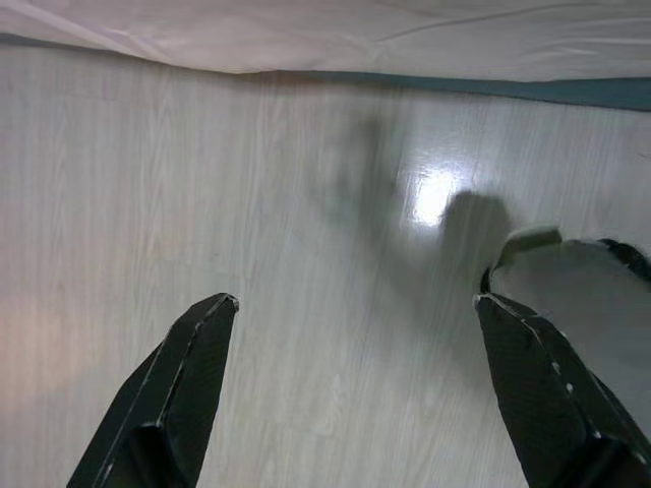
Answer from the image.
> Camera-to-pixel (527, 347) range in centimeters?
I'd say 8.7 centimeters.
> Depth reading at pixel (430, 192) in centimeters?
It's about 56.0 centimeters away.
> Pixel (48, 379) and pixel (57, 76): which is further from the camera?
Pixel (48, 379) is the more distant one.
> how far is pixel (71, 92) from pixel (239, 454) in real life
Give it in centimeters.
66.8 centimeters
